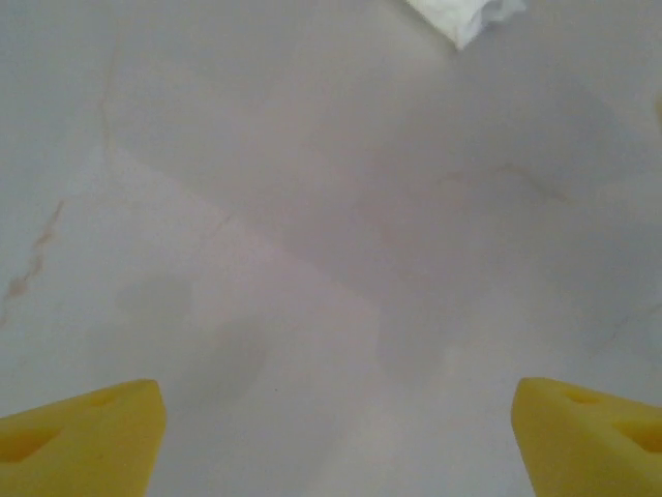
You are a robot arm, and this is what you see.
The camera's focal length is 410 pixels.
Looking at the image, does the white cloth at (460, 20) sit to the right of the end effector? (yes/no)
Yes
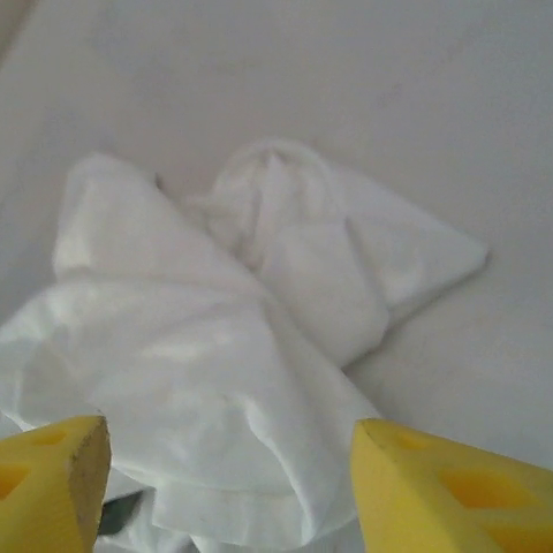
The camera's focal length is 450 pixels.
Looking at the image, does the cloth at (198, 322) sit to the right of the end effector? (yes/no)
No
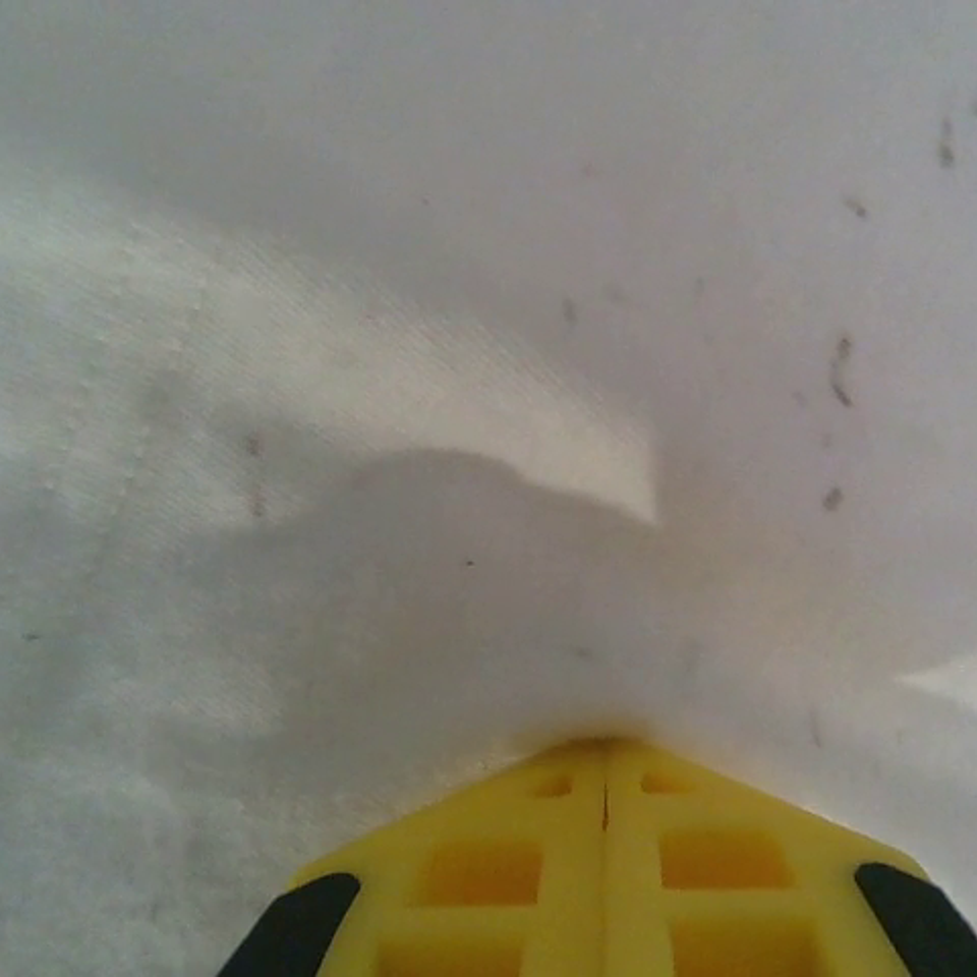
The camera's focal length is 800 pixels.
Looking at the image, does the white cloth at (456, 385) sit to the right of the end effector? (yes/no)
No
